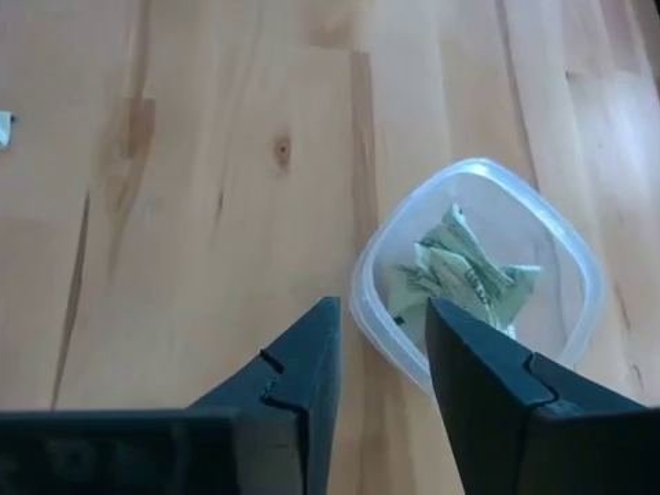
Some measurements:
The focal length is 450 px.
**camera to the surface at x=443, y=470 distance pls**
Relative to the camera, the surface at x=443, y=470 sits at a depth of 7.4 in.

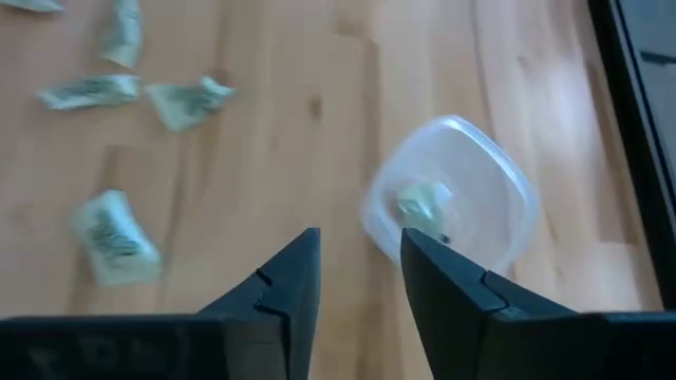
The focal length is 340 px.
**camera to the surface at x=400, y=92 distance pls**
Relative to the camera, the surface at x=400, y=92 sits at a depth of 10.4 in.

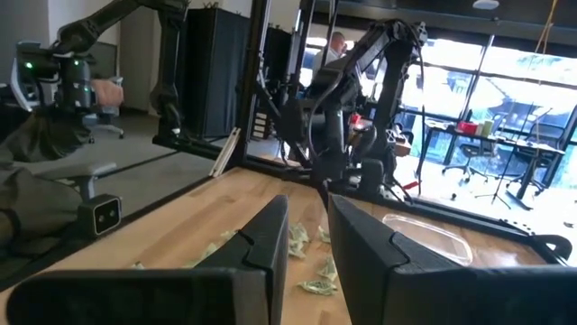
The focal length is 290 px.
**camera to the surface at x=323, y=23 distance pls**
Relative to the camera, the surface at x=323, y=23 sits at a depth of 129.0 in.

